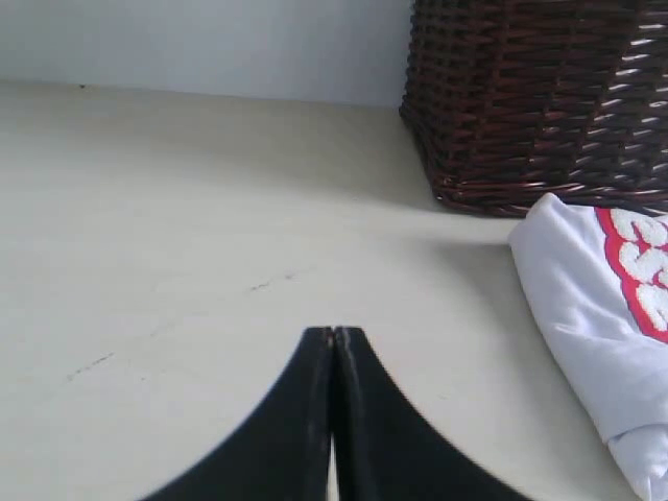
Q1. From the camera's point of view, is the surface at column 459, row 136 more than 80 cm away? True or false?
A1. False

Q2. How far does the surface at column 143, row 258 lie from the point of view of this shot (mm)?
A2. Around 379 mm.

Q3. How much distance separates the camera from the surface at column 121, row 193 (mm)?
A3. Somewhere near 447 mm.

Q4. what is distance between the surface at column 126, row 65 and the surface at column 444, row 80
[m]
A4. Best guess: 0.392 m.

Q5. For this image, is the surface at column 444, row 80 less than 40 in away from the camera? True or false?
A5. True

